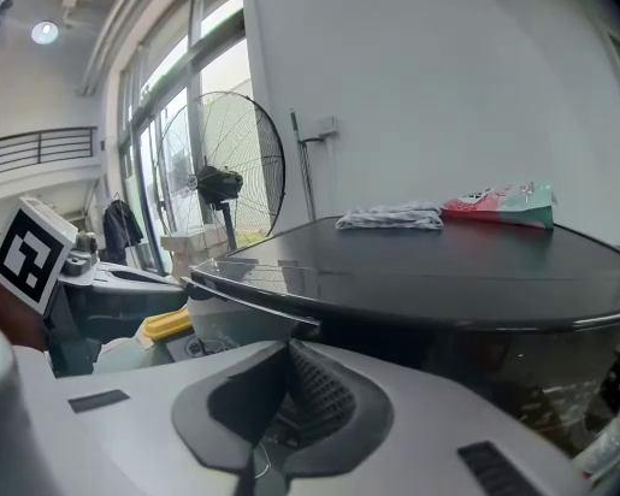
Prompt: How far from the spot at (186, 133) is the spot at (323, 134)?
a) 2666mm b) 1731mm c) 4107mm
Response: b) 1731mm

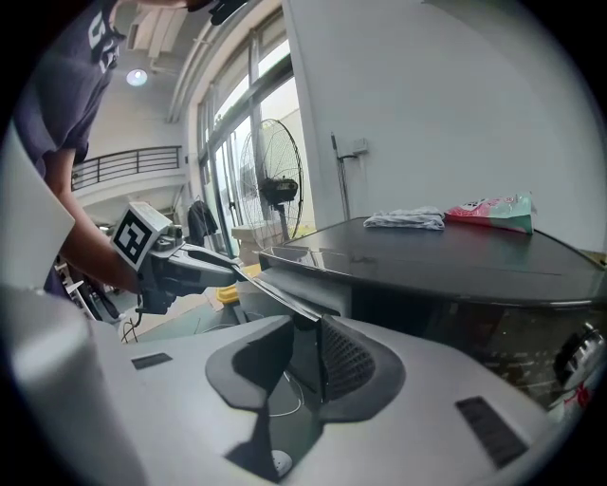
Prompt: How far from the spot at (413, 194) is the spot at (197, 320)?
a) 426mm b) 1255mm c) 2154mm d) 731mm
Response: c) 2154mm

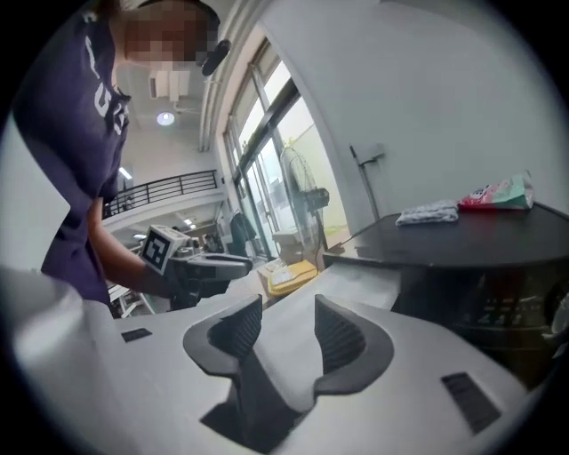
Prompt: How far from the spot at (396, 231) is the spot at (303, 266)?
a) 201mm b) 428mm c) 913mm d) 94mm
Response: c) 913mm

